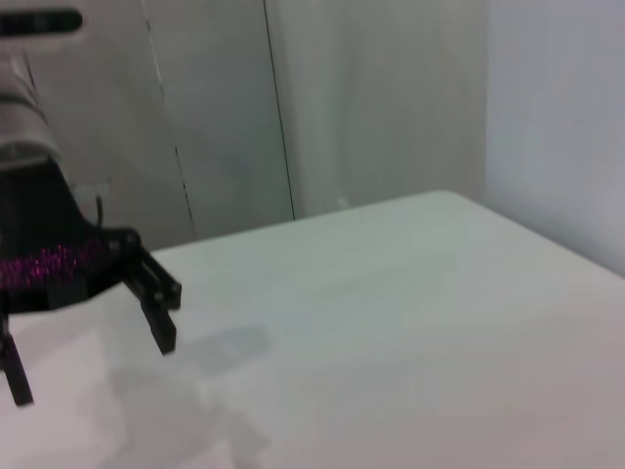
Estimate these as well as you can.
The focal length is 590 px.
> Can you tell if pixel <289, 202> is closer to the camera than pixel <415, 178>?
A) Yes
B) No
B
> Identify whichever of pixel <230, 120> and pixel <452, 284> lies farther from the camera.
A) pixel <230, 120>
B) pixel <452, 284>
A
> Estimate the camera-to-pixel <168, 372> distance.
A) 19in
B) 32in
A
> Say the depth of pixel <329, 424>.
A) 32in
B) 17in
B
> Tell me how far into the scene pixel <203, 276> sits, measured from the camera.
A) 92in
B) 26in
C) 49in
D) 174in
B
